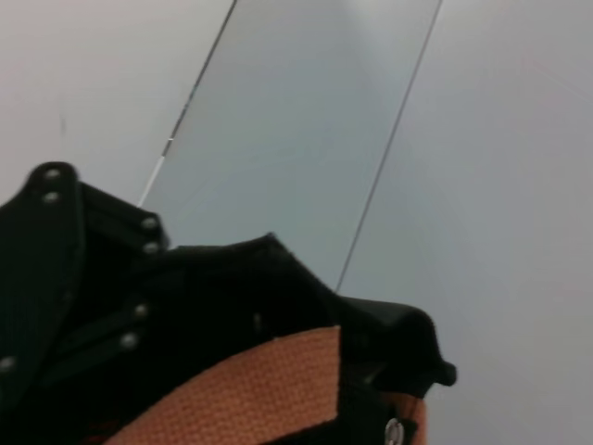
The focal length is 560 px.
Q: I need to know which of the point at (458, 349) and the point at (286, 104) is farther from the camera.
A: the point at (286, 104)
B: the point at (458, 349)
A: A
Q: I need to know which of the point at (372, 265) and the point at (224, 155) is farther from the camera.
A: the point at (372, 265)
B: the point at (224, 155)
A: B
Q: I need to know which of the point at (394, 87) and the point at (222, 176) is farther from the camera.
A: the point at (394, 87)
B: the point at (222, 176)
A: B
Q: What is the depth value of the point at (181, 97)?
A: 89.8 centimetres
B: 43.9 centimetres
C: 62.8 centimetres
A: A
